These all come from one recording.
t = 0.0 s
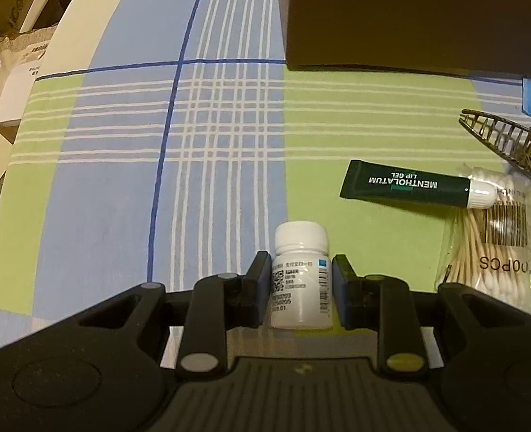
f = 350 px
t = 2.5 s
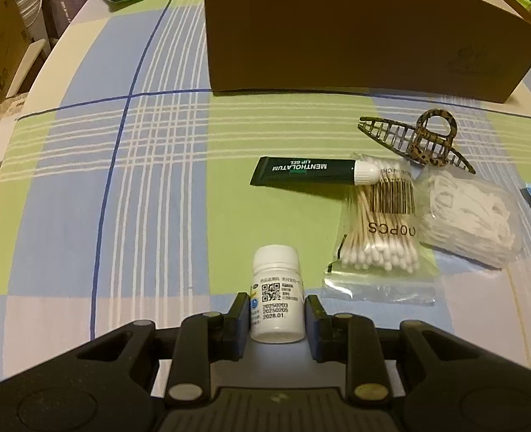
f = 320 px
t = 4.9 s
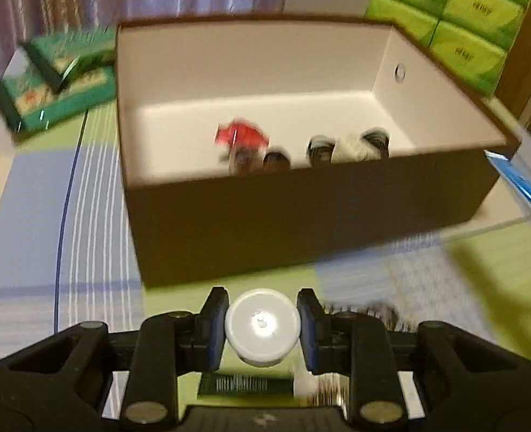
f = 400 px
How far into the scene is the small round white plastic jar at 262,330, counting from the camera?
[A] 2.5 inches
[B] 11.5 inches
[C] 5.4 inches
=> [C]
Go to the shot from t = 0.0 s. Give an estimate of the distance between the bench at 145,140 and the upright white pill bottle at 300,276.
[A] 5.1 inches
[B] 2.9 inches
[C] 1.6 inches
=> [A]
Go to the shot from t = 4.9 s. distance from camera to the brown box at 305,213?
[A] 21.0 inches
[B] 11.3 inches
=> [B]
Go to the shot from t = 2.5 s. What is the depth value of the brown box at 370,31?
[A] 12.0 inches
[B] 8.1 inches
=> [B]
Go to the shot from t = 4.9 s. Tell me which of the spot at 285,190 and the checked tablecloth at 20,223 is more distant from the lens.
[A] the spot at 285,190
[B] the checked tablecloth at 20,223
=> [B]
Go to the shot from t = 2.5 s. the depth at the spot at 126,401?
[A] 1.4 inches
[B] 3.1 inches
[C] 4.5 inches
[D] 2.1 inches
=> [D]
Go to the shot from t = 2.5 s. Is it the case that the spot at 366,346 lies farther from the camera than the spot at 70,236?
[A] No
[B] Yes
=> [A]
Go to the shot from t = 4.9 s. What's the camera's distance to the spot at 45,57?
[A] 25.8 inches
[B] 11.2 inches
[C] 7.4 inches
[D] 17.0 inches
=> [D]
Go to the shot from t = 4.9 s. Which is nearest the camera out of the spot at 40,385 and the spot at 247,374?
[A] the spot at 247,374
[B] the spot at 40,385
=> [B]
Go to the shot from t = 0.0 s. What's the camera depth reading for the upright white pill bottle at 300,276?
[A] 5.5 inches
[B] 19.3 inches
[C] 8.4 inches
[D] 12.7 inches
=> [A]
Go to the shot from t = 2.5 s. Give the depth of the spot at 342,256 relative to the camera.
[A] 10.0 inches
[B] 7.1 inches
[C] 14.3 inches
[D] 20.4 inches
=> [B]
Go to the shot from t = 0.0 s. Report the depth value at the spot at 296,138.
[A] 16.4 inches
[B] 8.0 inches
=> [B]
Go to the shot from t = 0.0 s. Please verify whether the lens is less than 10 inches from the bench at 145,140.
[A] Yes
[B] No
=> [A]
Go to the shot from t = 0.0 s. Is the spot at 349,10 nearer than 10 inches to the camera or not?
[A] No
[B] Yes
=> [B]
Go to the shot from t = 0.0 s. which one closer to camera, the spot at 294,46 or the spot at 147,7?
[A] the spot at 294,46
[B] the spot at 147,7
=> [A]
